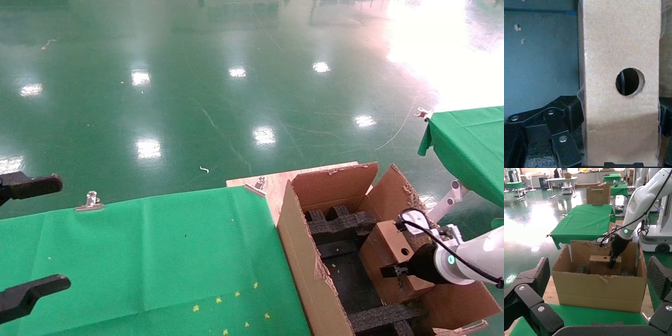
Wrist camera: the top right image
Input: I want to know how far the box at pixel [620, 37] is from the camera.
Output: Approx. 11.1 centimetres
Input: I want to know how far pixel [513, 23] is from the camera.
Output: Approx. 26.0 centimetres
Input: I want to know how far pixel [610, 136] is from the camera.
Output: Approx. 11.8 centimetres
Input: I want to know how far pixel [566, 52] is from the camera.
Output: Approx. 27.7 centimetres
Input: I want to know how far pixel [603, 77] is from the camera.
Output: Approx. 11.4 centimetres
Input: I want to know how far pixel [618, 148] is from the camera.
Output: Approx. 11.9 centimetres
